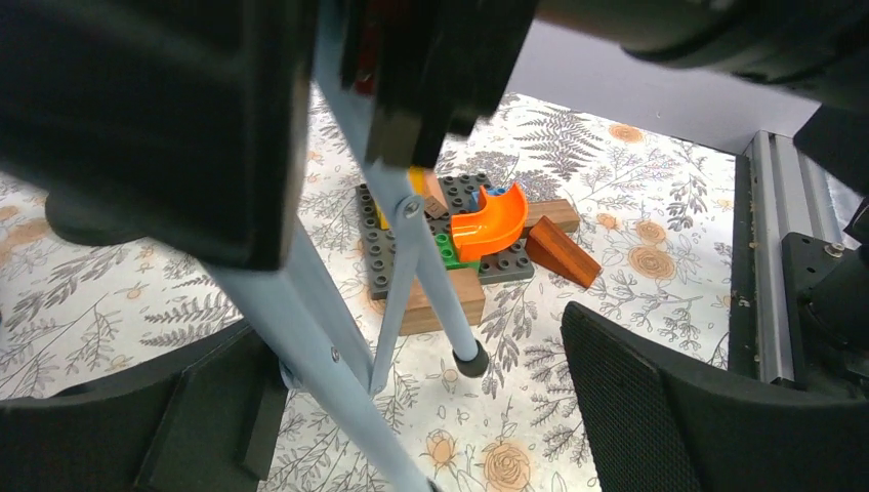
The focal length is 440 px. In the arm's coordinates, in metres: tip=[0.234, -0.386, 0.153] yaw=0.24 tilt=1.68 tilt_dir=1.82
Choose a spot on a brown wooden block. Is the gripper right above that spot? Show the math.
Brown wooden block: pixel (562, 251)
Going straight down, the gripper lands at: (415, 464)
Error right in the image ≈ 0.111 m
Error up in the image ≈ 0.160 m
Image right, in the arm's axes = (cos(yaw), sin(yaw)) = (cos(0.24), sin(0.24)) = (0.971, 0.238)
Image up, in the arm's axes = (-sin(yaw), cos(yaw)) = (-0.238, 0.971)
Move = error right × image right + error up × image up = 0.111 × (0.971, 0.238) + 0.160 × (-0.238, 0.971) = (0.070, 0.182) m
New position = tip + move = (0.234, -0.386) + (0.070, 0.182) = (0.304, -0.204) m
Distance to move = √(0.070² + 0.182²) = 0.195 m
Lined up (within 0.02 m)? 0.195 ≥ 0.02, so no
